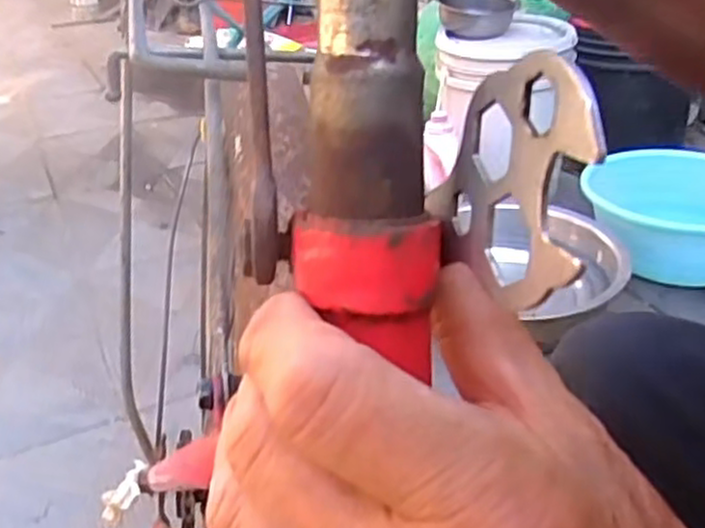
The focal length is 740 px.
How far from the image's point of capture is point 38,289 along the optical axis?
1.526m

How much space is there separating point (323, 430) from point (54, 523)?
3.272ft

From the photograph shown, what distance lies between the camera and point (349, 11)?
0.143 metres

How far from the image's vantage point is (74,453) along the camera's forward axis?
3.627 feet

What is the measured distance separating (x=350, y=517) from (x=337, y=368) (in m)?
0.028

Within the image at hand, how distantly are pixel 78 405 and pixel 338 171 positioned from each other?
45.31 inches

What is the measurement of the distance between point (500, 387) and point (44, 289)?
1.517m

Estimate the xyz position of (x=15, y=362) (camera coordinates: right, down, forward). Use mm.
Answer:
(-599, 170, 1313)

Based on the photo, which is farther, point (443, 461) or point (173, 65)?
point (173, 65)

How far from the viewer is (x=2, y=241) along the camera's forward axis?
5.428 ft

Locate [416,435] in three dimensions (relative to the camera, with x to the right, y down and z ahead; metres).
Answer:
(0.011, 0.029, 0.135)

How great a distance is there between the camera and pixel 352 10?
143mm

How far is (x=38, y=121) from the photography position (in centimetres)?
259.6

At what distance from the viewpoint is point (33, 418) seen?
1.159 m

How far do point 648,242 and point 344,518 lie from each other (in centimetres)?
129.4

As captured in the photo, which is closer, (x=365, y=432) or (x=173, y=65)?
(x=365, y=432)

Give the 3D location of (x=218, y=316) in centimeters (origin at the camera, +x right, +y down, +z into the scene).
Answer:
(-4.9, 1.8, 27.0)

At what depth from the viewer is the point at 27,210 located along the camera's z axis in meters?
1.851

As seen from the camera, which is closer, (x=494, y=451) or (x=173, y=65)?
(x=494, y=451)

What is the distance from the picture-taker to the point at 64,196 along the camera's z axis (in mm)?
1941

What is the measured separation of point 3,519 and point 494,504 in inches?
40.87
